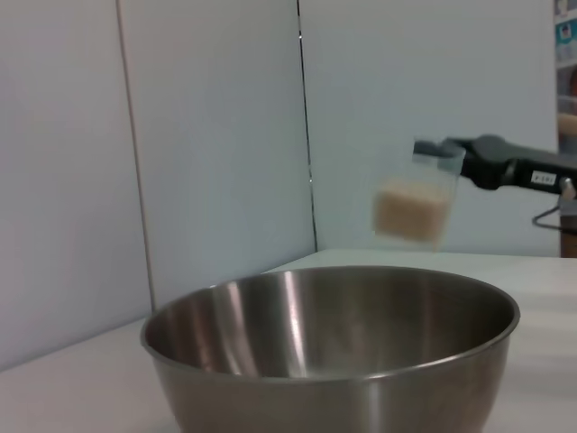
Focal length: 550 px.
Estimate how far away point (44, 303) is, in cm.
56.5
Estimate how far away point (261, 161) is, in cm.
85.7
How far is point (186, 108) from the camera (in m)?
0.714
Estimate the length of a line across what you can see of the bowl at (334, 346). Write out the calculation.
Actual size ≈ 18.5 cm
Opposite edges: (146, 349), (508, 349)
Size in the image = 508 − 146 = 362 px
